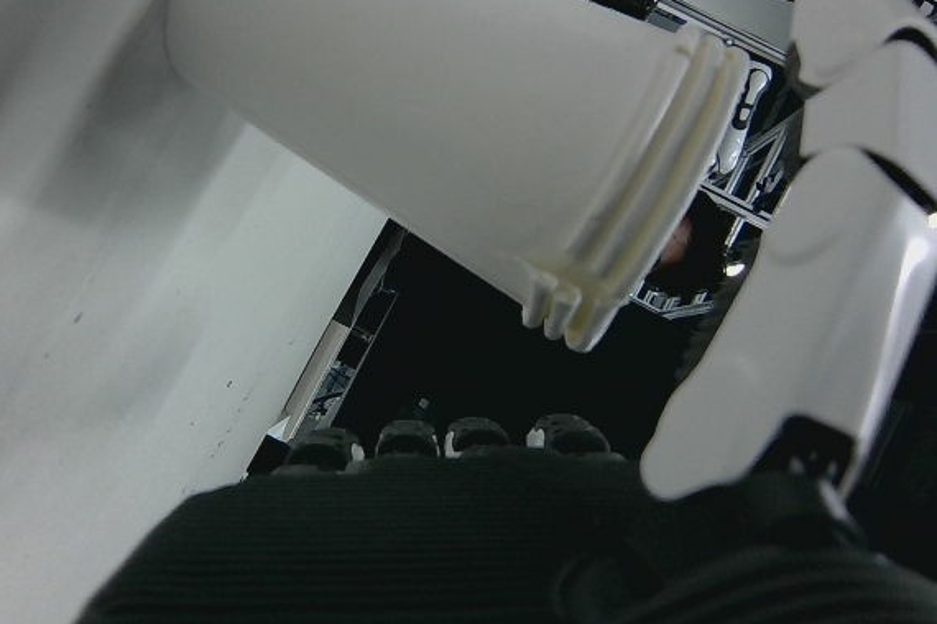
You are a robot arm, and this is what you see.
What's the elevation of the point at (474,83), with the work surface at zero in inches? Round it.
3 in

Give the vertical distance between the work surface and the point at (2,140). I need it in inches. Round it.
0 in

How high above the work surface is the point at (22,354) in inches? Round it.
0 in

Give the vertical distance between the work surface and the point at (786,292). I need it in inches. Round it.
5 in

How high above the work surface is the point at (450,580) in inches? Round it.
4 in

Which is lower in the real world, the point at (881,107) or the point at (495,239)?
the point at (495,239)

